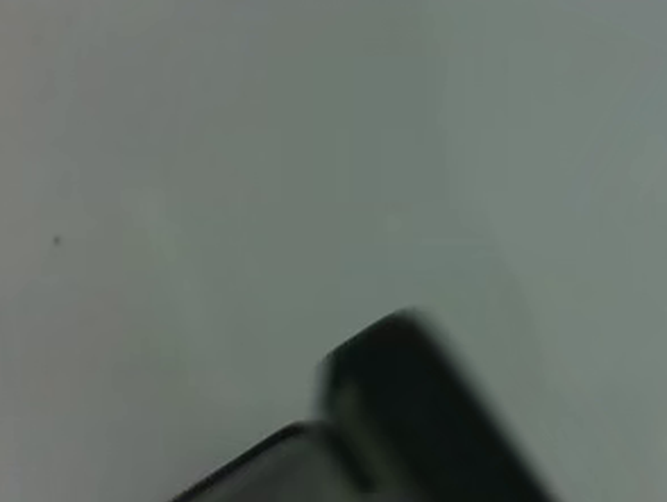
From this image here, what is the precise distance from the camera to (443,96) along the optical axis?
1.078ft

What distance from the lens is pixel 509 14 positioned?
1.145 feet

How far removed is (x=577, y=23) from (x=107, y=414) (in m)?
0.17

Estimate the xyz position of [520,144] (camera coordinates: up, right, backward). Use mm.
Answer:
(26, 45, -332)

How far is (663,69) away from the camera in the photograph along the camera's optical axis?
1.191ft

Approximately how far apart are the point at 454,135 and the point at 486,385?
0.208ft

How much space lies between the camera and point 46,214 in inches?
10.92

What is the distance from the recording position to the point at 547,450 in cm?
29.5

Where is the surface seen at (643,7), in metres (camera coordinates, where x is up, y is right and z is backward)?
(0.066, 0.084, -0.370)

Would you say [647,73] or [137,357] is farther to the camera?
[647,73]

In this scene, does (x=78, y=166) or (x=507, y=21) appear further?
(x=507, y=21)

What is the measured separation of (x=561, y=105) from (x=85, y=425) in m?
0.15

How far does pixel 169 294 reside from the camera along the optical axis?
0.28 metres

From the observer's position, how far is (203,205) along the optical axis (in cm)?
29.1

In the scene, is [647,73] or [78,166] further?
[647,73]

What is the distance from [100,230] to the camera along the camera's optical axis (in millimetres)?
280

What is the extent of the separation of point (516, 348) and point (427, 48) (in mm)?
78
